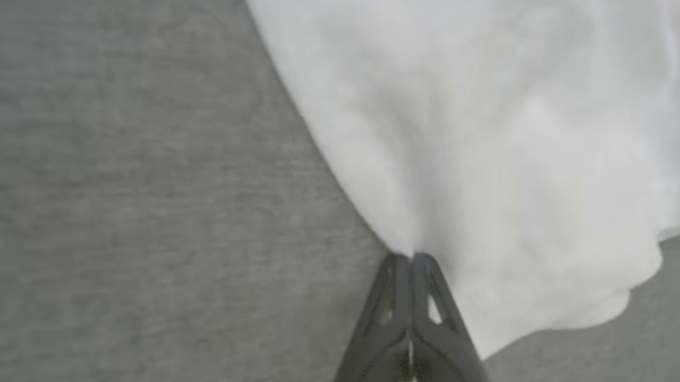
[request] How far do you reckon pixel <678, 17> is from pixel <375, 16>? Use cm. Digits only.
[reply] 7
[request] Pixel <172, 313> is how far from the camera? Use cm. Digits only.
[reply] 8
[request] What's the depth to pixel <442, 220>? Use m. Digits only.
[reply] 0.09
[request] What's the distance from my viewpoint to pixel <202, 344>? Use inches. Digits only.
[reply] 3
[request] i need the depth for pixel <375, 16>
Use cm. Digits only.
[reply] 7
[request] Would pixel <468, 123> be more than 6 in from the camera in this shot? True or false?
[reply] false
